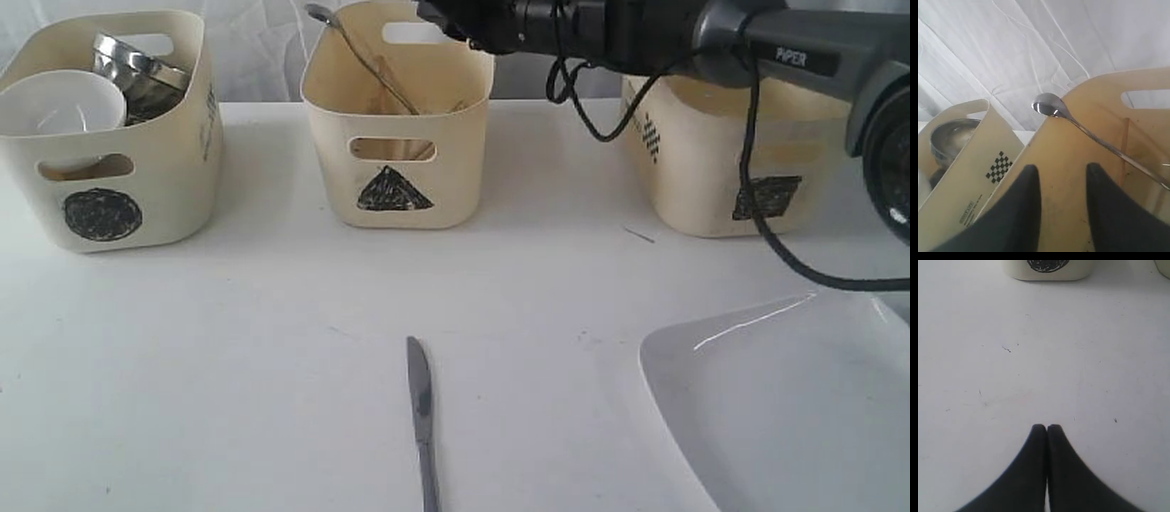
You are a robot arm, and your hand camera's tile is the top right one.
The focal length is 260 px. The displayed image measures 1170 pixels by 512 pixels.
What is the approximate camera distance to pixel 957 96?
746 millimetres

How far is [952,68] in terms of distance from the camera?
63.3cm

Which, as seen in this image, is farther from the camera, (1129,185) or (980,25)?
(980,25)

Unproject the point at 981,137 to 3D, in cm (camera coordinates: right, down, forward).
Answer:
(-8.8, 1.7, 37.4)

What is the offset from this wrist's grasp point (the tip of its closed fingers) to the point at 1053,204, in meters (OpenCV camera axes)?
(0.006, 0.060, 0.171)

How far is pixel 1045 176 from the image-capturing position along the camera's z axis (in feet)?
0.936

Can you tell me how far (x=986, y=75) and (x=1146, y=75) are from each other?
40.6cm

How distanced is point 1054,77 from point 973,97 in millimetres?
313

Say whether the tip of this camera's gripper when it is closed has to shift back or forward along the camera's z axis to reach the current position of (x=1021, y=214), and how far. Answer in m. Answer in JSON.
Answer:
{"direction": "back", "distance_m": 0.043}

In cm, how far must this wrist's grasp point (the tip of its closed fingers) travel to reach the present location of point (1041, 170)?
16.2

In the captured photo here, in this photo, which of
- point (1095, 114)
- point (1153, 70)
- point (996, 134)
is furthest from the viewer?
point (996, 134)

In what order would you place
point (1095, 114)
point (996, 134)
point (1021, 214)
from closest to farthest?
1. point (1021, 214)
2. point (1095, 114)
3. point (996, 134)

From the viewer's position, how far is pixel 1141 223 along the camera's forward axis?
0.234 ft

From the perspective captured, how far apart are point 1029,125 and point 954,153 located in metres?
0.312

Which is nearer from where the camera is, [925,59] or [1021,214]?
[1021,214]

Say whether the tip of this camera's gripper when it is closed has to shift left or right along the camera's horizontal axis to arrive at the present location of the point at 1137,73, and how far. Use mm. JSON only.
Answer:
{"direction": "right", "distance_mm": 93}

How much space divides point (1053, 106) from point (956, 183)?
0.544 ft

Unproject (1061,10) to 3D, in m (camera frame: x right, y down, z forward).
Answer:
(0.025, -0.158, 0.348)

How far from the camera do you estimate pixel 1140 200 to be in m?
0.325

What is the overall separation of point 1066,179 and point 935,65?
1.680 ft

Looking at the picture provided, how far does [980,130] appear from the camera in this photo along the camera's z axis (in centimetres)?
37.1

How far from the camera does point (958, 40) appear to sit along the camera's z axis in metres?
0.527

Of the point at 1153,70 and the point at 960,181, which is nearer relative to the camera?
the point at 1153,70

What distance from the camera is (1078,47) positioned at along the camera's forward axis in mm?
388

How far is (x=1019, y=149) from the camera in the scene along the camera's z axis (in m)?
0.450

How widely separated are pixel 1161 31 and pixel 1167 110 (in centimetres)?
9.8

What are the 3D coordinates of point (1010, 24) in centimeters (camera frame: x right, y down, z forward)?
(-5.5, -16.6, 41.8)
